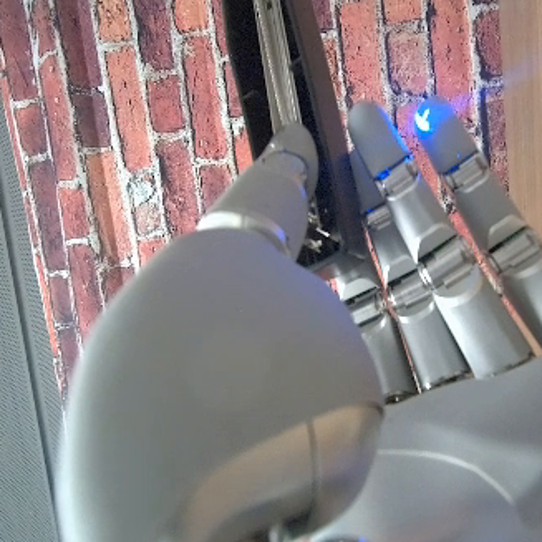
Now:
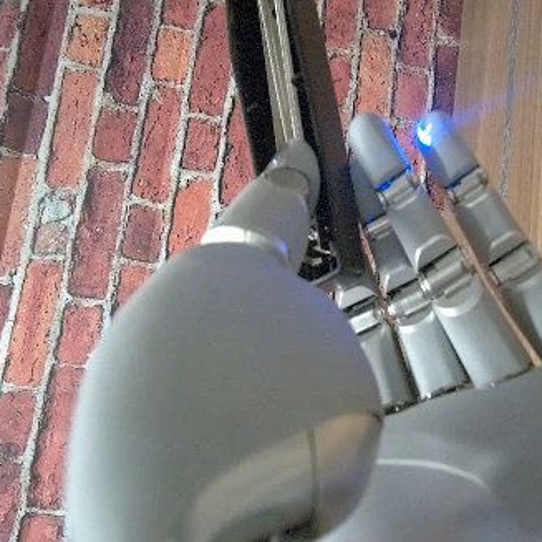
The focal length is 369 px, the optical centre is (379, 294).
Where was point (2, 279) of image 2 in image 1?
[124, 262]
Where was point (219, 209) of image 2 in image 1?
hidden
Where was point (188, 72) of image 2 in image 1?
[208, 13]
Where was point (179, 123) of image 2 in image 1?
[216, 71]
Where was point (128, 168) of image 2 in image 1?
[186, 133]
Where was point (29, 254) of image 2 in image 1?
[135, 236]
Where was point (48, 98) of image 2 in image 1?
[101, 88]
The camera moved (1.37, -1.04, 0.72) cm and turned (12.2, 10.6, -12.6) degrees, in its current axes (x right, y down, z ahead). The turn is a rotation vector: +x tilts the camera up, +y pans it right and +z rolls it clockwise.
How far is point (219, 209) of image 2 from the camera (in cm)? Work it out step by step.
Match in image 1: hidden, so can't triangulate
Depth: about 59.7 cm
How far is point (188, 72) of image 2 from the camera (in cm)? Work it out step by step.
Match in image 1: (208, 13)
Lens distortion: small, but non-square pixels can throw off triangulation
Depth: about 61.7 cm
